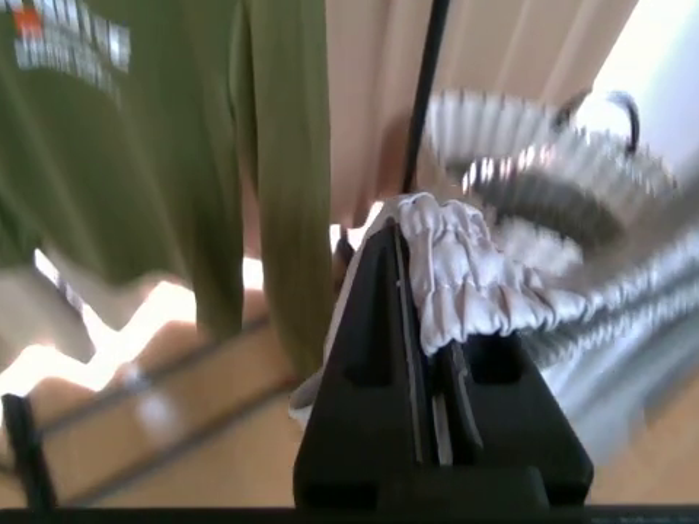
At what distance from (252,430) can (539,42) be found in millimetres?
1004

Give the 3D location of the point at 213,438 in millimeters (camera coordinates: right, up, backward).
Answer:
(-257, -335, -910)

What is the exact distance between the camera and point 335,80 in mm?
746

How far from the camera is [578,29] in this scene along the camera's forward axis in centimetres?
105.2

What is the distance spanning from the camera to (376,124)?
87.7 centimetres

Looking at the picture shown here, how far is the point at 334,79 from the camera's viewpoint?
74.4 cm

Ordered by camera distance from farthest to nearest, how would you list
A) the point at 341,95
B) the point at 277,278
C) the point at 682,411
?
the point at 682,411 → the point at 341,95 → the point at 277,278

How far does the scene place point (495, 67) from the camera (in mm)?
964

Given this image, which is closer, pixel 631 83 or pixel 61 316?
pixel 61 316

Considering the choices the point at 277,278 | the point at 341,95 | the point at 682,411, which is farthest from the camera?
the point at 682,411

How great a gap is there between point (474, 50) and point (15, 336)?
959mm

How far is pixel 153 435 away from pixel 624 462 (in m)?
0.950

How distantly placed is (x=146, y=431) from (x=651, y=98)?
146.1 cm

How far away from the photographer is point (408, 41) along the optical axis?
76.8cm

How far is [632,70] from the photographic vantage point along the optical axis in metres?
1.234

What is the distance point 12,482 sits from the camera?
0.845 m

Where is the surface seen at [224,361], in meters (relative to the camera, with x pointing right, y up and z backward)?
(-0.257, -0.207, -1.001)

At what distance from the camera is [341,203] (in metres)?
1.013

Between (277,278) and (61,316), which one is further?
(61,316)

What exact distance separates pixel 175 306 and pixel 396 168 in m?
0.552

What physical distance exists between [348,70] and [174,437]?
732 mm

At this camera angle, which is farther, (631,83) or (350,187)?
(631,83)

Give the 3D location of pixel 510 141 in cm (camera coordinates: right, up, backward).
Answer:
(30.6, 22.9, -88.3)
